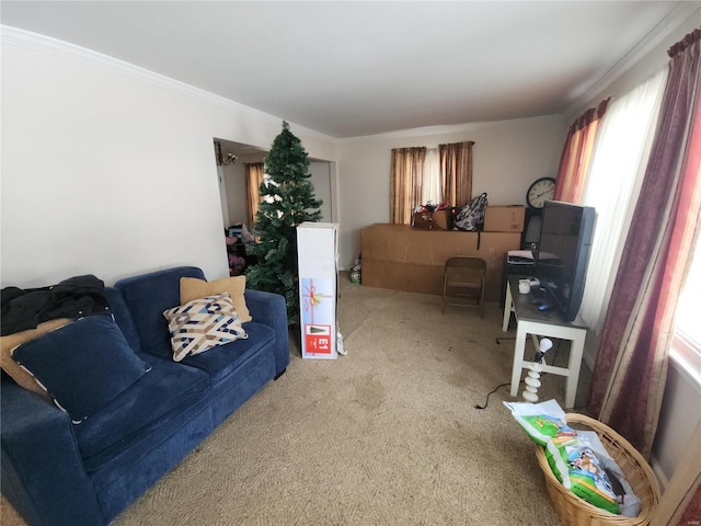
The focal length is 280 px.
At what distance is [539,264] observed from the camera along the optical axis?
8.17ft

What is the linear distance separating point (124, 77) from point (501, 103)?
3.29 meters

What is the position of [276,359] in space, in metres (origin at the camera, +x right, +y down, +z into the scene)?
(-0.57, 0.74, 2.16)

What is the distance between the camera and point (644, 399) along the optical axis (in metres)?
1.38

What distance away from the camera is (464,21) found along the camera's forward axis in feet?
4.81

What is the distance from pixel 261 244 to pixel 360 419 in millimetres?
1693

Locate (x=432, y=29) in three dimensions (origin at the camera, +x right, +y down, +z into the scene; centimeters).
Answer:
(44, -126, 153)

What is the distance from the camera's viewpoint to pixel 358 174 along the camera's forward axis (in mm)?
4668

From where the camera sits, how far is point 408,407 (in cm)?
192

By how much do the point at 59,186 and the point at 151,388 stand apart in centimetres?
130

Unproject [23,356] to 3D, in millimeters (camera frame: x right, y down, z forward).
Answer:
(-1368, 392, 1183)

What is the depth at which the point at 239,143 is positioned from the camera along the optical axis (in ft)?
9.16

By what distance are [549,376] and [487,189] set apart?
2677 mm

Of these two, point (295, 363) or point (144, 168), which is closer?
point (144, 168)

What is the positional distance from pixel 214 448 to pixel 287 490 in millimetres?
525

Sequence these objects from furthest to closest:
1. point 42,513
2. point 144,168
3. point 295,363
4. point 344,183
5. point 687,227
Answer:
1. point 344,183
2. point 295,363
3. point 144,168
4. point 687,227
5. point 42,513

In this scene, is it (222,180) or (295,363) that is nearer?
(295,363)

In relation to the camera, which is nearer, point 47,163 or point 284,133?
point 47,163

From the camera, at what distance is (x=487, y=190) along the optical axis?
13.2 feet

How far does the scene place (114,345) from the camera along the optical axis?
1.44 metres

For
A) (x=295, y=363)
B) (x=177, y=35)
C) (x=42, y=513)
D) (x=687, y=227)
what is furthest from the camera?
(x=295, y=363)

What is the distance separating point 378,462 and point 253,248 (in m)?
1.95

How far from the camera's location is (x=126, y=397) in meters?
1.36
